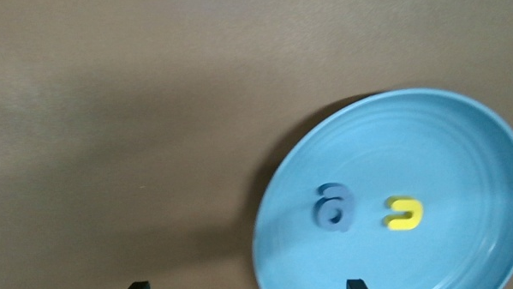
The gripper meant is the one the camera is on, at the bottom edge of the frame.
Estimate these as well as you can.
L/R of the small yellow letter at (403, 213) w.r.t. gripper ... Right
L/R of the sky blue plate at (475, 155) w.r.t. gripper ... Right
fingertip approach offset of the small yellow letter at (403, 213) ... 2.9 in
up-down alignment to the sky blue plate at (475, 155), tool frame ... 2.3 in up
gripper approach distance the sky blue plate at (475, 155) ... 2.8 in
